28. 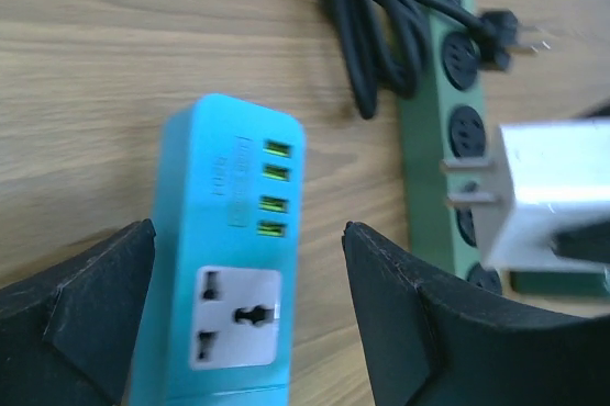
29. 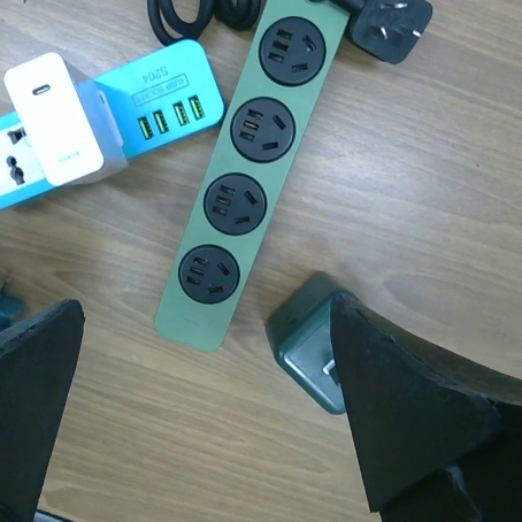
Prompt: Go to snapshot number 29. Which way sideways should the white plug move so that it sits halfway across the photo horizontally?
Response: right

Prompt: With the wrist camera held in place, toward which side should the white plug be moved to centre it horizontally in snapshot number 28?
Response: left

